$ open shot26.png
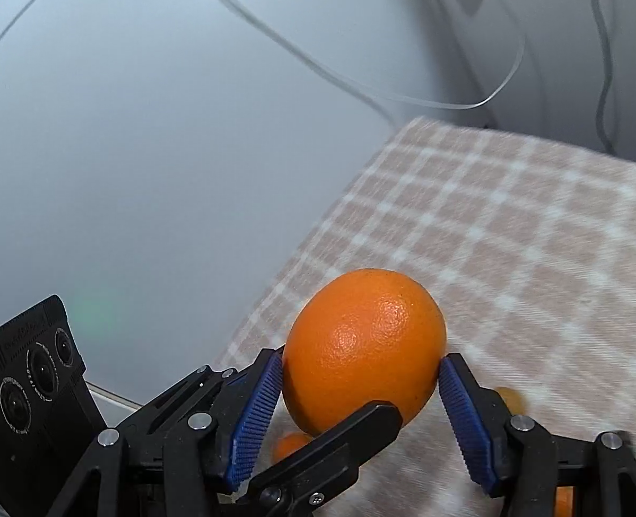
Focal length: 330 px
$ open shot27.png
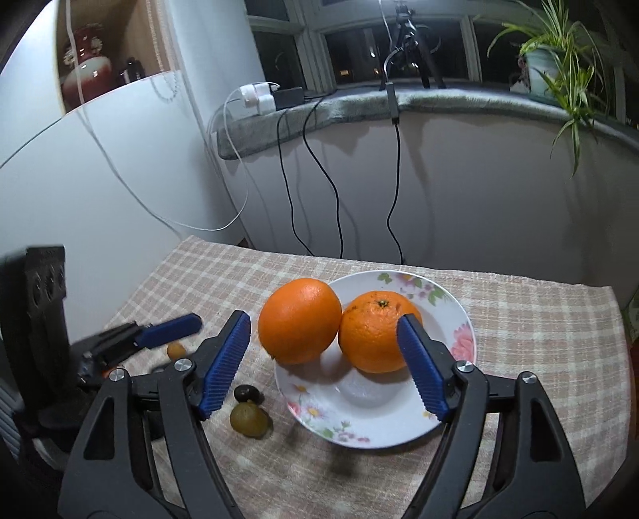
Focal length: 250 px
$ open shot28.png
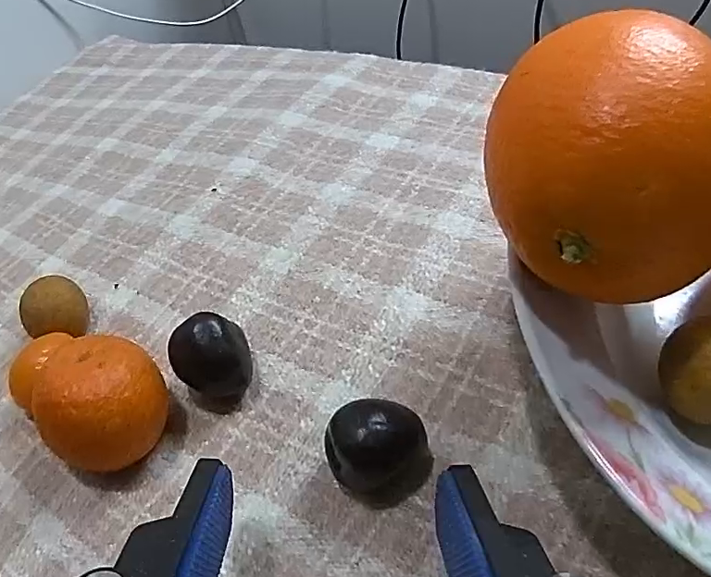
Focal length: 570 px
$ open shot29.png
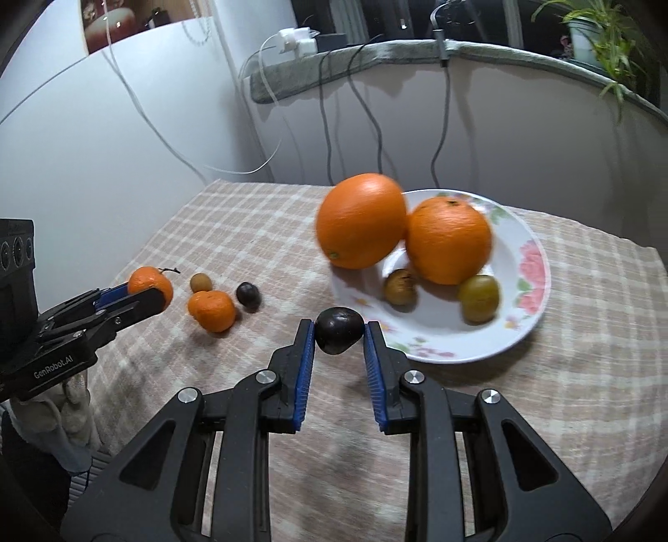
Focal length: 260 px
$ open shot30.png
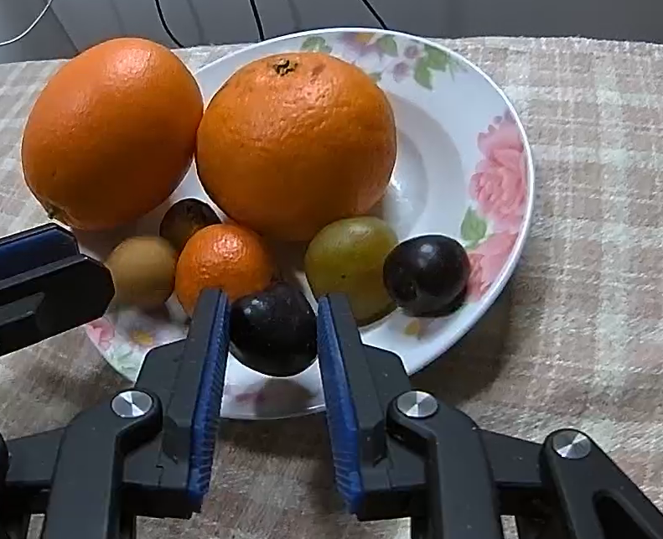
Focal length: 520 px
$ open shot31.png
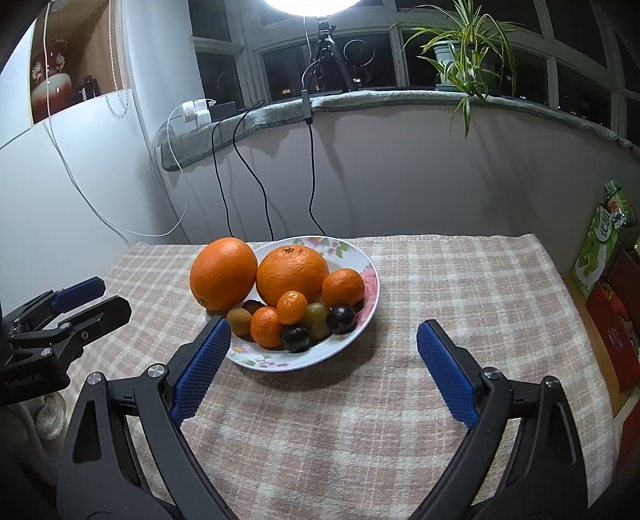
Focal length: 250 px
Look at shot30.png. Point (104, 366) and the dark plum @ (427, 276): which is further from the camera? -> It's point (104, 366).
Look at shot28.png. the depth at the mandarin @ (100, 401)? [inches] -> Approximately 5.2 inches.
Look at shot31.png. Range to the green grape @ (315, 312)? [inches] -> The green grape @ (315, 312) sits about 8.1 inches away.
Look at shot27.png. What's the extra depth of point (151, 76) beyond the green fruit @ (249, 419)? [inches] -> About 6.8 inches.
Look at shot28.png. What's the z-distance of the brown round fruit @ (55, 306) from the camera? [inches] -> The brown round fruit @ (55, 306) sits about 6.9 inches away.
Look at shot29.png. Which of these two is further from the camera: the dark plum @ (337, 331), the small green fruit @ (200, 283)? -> Probably the small green fruit.
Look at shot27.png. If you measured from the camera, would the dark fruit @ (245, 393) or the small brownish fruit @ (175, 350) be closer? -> The dark fruit sits closer.
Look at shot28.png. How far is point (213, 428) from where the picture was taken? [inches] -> That's 6.1 inches.
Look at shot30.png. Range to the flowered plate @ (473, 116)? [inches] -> 7.3 inches, roughly.
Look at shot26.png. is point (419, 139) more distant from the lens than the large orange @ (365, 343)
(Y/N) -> Y
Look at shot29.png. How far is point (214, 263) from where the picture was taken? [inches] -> Roughly 11.4 inches.
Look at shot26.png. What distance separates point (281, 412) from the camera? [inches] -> Point (281, 412) sits about 9.2 inches away.
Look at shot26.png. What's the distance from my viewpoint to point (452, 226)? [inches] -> About 9.3 inches.
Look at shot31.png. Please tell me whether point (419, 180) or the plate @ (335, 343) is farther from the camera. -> Point (419, 180) is further away.
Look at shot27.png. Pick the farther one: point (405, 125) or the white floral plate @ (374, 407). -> Point (405, 125) is further away.
